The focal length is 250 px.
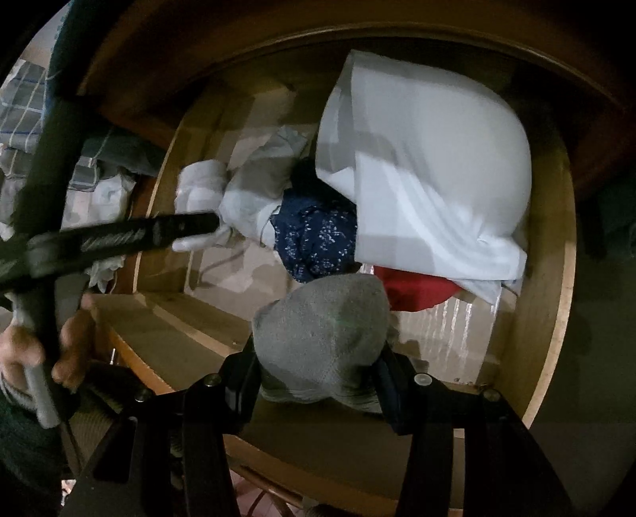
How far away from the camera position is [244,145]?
10.02 inches

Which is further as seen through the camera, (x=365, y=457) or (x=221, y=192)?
(x=221, y=192)

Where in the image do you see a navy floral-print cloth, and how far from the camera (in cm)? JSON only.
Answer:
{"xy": [318, 239], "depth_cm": 17.3}

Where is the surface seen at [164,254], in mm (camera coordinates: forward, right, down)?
(239, -175, -18)

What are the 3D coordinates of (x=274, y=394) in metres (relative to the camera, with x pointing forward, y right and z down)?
(0.096, -0.019, 0.054)

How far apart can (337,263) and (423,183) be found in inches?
3.63

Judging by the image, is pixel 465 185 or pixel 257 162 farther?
pixel 257 162

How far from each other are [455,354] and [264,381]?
14.8 centimetres

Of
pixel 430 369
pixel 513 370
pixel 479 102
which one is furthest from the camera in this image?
pixel 430 369

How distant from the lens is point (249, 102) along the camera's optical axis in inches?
10.31

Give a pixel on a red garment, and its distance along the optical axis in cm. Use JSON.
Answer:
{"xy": [417, 288], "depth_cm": 13.6}

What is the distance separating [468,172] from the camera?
0.10m

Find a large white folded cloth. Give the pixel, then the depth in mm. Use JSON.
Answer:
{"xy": [429, 171], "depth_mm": 97}

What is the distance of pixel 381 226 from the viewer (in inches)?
3.93

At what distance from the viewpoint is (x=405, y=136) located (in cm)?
9.1

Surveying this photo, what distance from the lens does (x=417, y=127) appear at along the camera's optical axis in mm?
90

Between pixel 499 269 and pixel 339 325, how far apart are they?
0.367 feet

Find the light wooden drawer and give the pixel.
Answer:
[556,317]

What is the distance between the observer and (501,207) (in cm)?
10.5

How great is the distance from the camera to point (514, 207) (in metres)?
0.11

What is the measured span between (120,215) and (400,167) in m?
1.09
